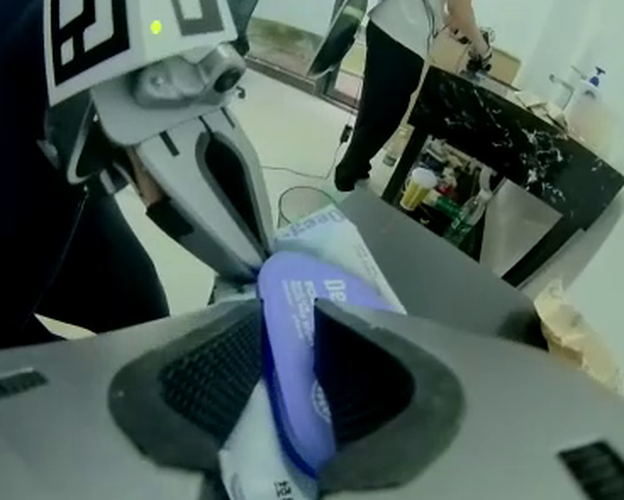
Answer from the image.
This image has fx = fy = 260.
Of the point at (141, 102) and the point at (506, 246), the one in front from the camera's view is the point at (141, 102).
In camera coordinates, the point at (231, 63) has a depth of 4.2 inches.
The point at (395, 236) and the point at (518, 156) differ in depth, and the closer of them is the point at (395, 236).
The point at (206, 127) sits 5.1 inches from the camera.
